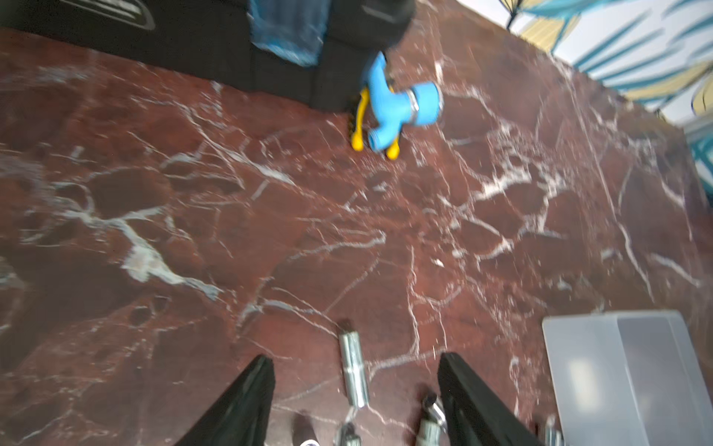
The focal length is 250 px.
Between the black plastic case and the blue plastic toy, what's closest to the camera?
the black plastic case
